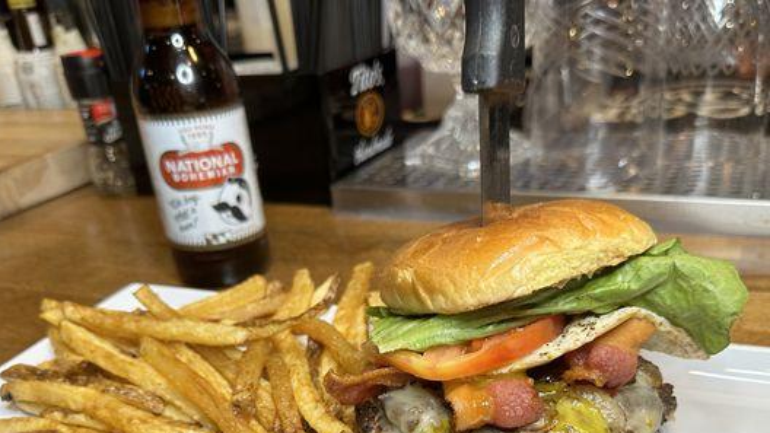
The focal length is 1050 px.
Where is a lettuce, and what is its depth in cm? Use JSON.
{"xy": [603, 292], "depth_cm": 37.5}
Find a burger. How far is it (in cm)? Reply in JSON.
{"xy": [534, 355], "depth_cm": 37.8}
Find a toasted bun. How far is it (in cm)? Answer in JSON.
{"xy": [509, 255], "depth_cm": 36.9}
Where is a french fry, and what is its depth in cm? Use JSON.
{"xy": [136, 424], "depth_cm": 40.8}
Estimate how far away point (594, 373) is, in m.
0.374
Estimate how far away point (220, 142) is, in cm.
52.4
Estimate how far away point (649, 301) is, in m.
0.383
